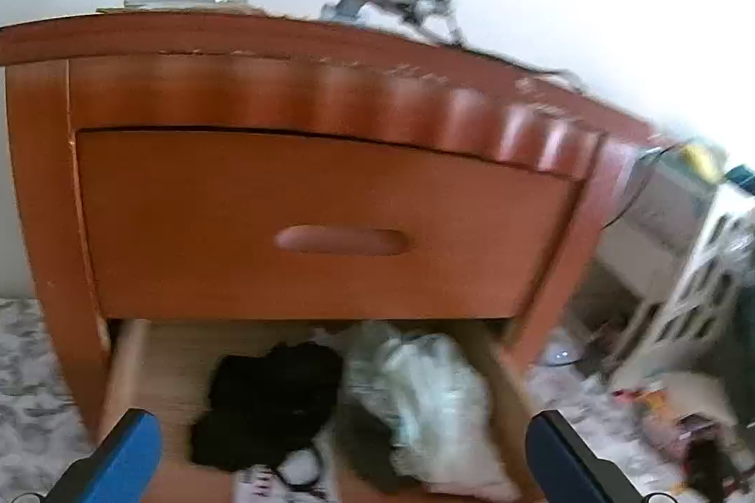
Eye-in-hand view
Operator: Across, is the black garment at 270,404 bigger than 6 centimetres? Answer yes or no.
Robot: yes
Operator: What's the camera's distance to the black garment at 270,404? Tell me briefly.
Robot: The black garment at 270,404 is at a depth of 35.8 centimetres.
